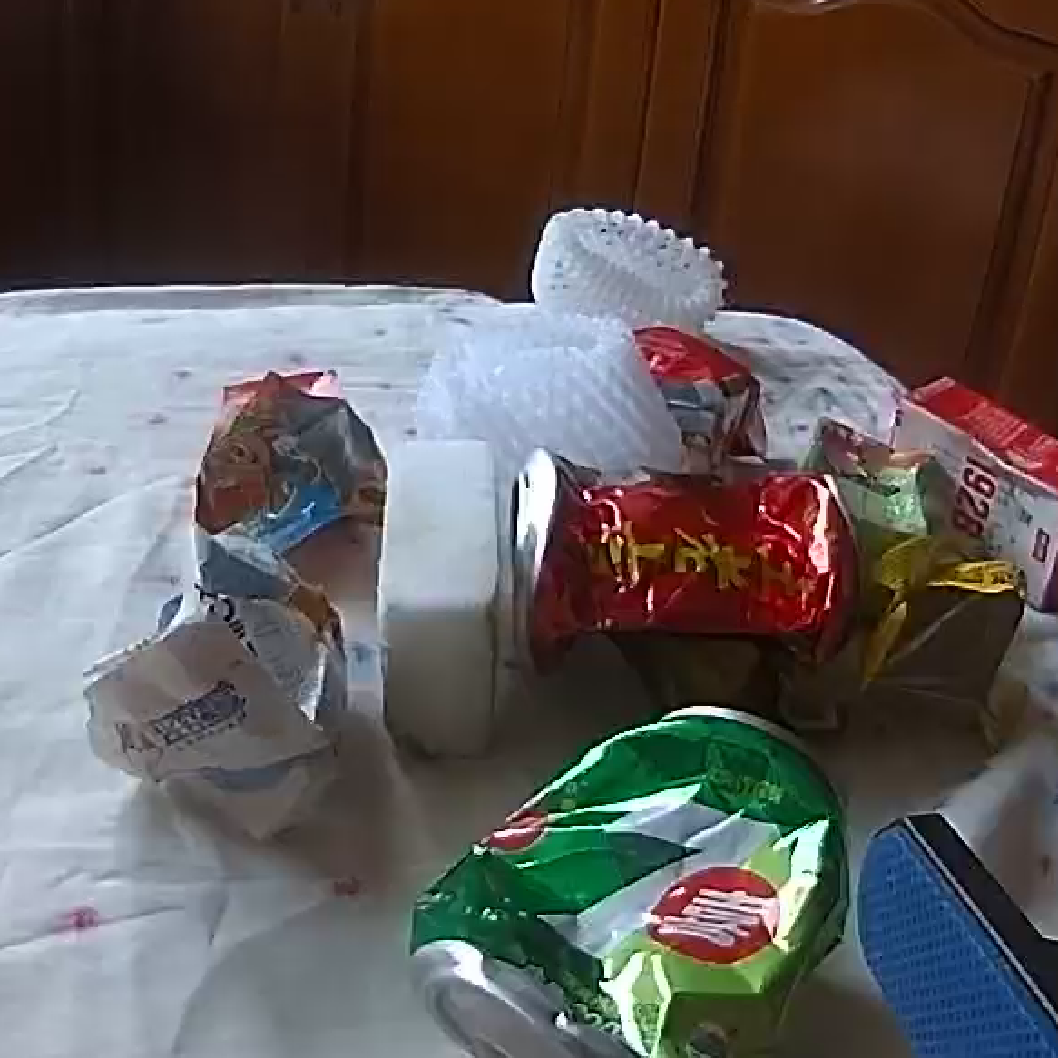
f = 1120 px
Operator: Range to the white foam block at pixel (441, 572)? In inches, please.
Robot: 10.2 inches
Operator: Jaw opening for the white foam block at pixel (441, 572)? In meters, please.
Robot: 0.028 meters
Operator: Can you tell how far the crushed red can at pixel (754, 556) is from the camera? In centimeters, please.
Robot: 27.5 centimeters
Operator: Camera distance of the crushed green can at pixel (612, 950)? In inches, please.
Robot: 7.5 inches
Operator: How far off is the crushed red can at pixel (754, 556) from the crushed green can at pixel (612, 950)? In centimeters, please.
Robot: 12.1 centimeters
